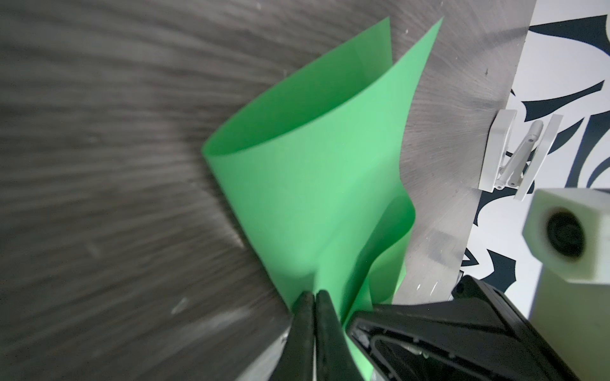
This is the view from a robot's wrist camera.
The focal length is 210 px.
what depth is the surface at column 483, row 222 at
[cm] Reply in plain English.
Estimated at 57.0cm.
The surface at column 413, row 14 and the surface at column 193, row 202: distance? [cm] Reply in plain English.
About 12.0cm apart.
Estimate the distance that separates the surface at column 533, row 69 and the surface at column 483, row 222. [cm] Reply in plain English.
The distance is about 35.0cm.
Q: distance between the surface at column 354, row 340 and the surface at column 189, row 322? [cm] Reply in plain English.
Close to 8.5cm.
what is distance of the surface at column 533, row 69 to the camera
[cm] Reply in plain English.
Looks like 46.3cm.
